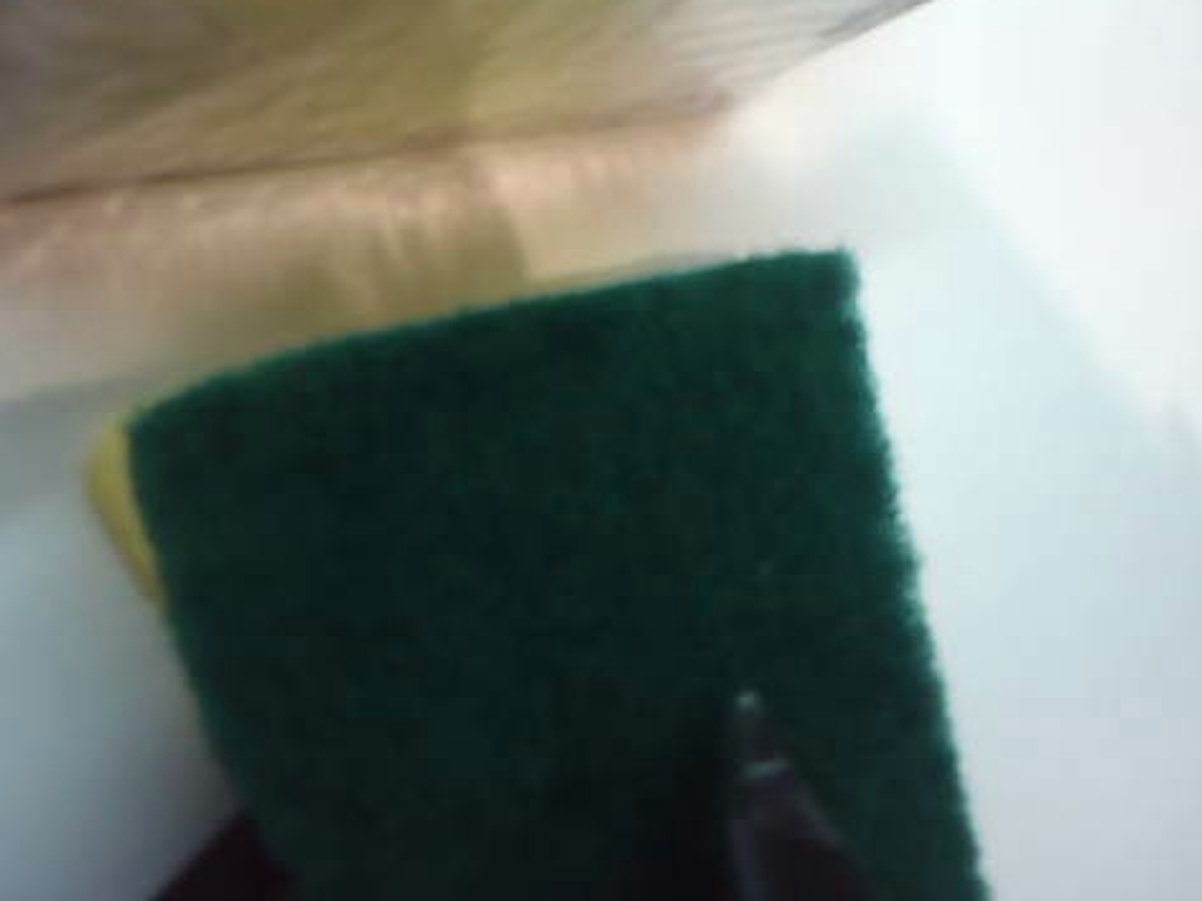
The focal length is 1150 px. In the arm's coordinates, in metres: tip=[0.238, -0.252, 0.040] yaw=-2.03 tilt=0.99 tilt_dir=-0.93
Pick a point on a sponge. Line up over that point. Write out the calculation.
Sponge: pixel (556, 568)
Where the gripper would land: (540, 756)
Offset right in the picture ≈ -0.006 m
Offset up in the picture ≈ 0.014 m
Picture right, in the arm's axes = (cos(yaw), sin(yaw)) = (cos(-2.03), sin(-2.03)) = (-0.443, -0.896)
Picture up, in the arm's axes = (-sin(yaw), cos(yaw)) = (0.896, -0.443)
Move = offset right × picture right + offset up × picture up = -0.006 × (-0.443, -0.896) + 0.014 × (0.896, -0.443) = (0.015, -0.001) m
Target = tip + move = (0.238, -0.252) + (0.015, -0.001) = (0.253, -0.253) m
Length of the move = √(0.015² + (-0.001)²) = 0.015 m
Lined up before the move (within 0.02 m)? 0.015 < 0.02, so yes
